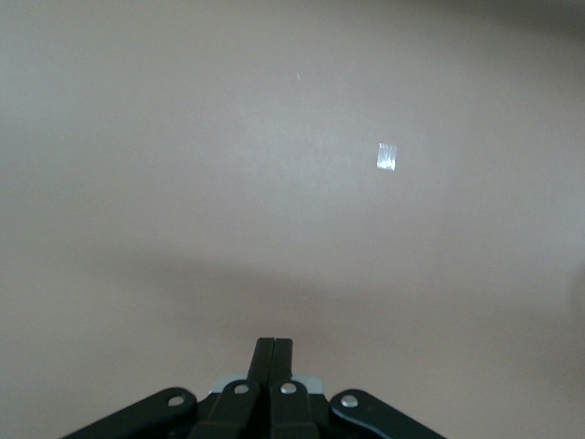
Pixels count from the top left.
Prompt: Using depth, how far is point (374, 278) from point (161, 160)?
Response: Point (374, 278) and point (161, 160) sit about 0.325m from each other.

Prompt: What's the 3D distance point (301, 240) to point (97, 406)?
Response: The 3D distance between point (301, 240) and point (97, 406) comes to 0.361m.

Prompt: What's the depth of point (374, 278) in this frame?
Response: Relative to the camera, point (374, 278) sits at a depth of 0.504m.

